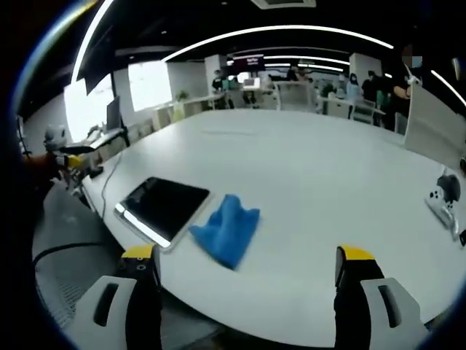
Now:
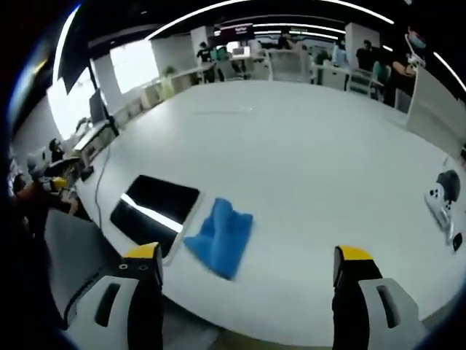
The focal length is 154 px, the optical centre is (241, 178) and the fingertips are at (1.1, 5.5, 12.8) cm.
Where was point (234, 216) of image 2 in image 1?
[242, 211]
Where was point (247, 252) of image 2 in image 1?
[253, 244]
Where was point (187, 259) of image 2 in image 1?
[190, 249]
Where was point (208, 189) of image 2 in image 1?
[218, 190]
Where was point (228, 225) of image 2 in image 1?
[236, 217]
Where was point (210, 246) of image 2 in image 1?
[216, 234]
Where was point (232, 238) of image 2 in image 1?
[239, 228]
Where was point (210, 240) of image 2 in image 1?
[217, 229]
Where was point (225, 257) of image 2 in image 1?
[230, 245]
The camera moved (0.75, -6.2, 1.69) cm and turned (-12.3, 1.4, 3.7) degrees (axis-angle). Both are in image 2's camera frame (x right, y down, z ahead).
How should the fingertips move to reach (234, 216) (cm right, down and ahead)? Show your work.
Same point in image 1: (242, 211)
Lens distortion: small
Without the rotation = (242, 211) rotated by (12.3, -1.4, -3.7) degrees = (239, 177)
Parallax in y = 177 - 216 = -39 px
Pixels from centre = 177 - 178 = -1 px
Depth = (focal length × move down - pixels from centre × move ahead) / parallax = (154 × (-6.2) - (-1) × 1.69) / (-39) = (-954.8 - (-1.69)) / (-39) = -953.11 / (-39) = 24.4 cm
Right of the camera ≈ -1.1 cm
Down from the camera ≈ 6.2 cm
Offset = (right, down, depth) - fingertips = (-1.1, 6.2, 24.4) - (1.1, 5.5, 12.8) = (-2.2, 0.7, 11.6) cm
Would closing now pinch that exact spot? no
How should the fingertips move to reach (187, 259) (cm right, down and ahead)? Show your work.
Same point in image 1: (190, 249)
Lens distortion: too large to triangulate
Estimated depth ≈ 21.1 cm
Right of the camera ≈ -8.6 cm
Down from the camera ≈ 13.0 cm
Offset = (right, down, depth) - fingertips = (-8.6, 13.0, 21.1) - (1.1, 5.5, 12.8) = (-9.7, 7.5, 8.3) cm
Would closing now pinch that exact spot? no
